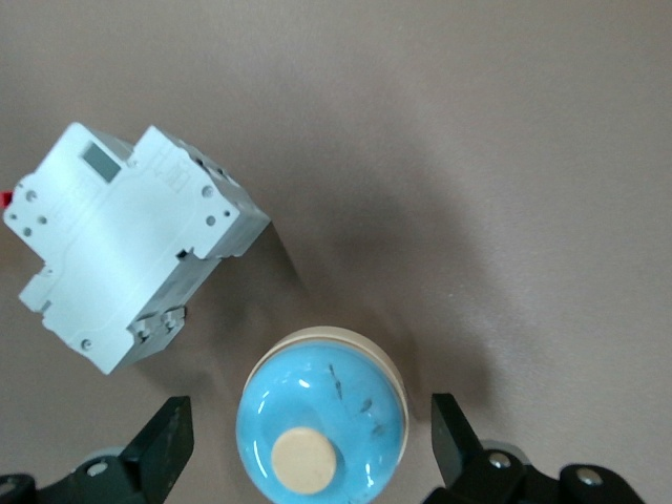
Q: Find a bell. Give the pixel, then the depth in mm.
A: (320,420), 123 mm
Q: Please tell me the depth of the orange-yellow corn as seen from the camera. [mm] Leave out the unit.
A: can't see any orange-yellow corn
